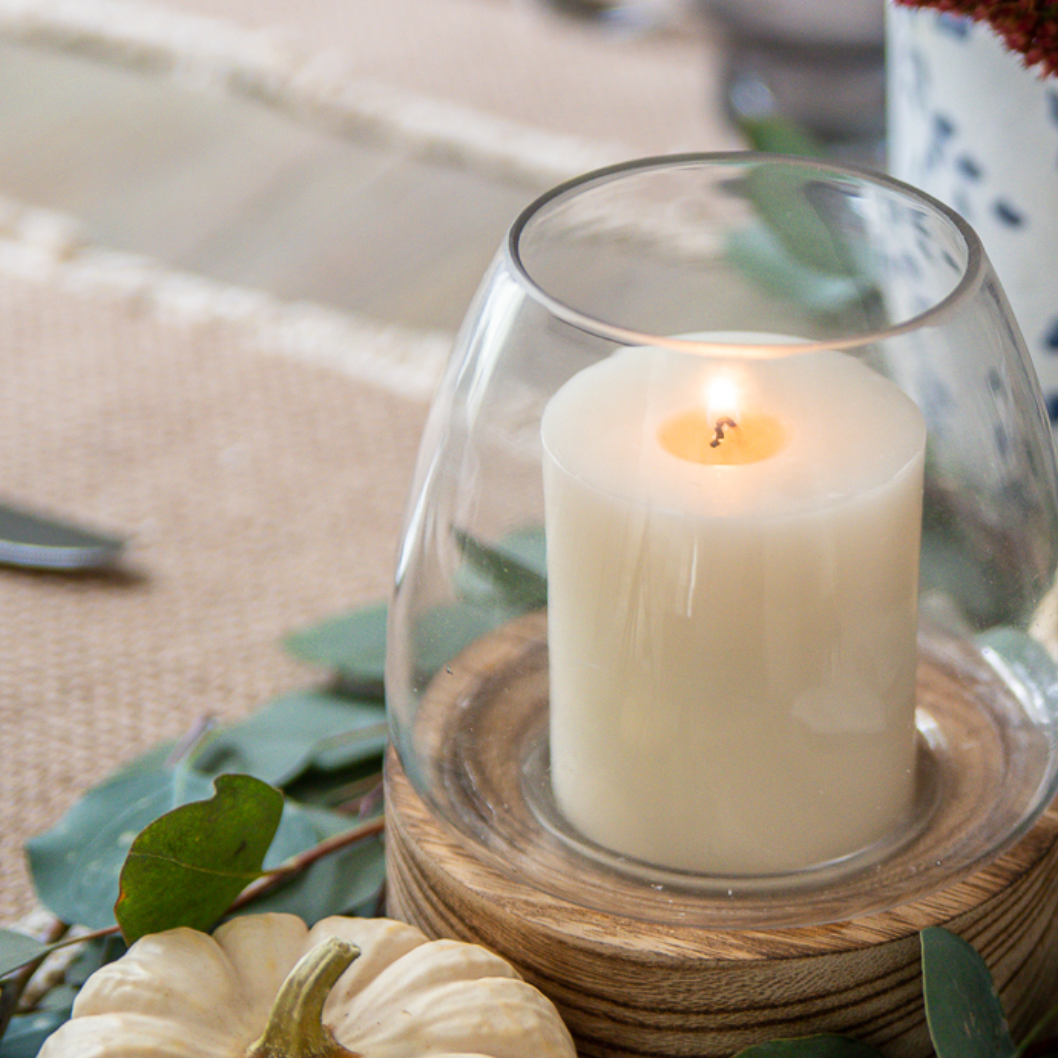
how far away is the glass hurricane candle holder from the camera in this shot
Around 0.589 m.
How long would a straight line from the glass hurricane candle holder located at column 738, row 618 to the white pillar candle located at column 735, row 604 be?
I'd say 0.003 m.
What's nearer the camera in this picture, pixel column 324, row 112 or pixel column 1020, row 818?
That's pixel column 1020, row 818.
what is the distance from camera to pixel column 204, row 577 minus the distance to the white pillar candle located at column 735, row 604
The gap is 0.203 m.
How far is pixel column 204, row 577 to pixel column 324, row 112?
I'd say 0.264 m.
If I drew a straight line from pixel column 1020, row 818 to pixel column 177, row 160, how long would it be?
roughly 0.457 m
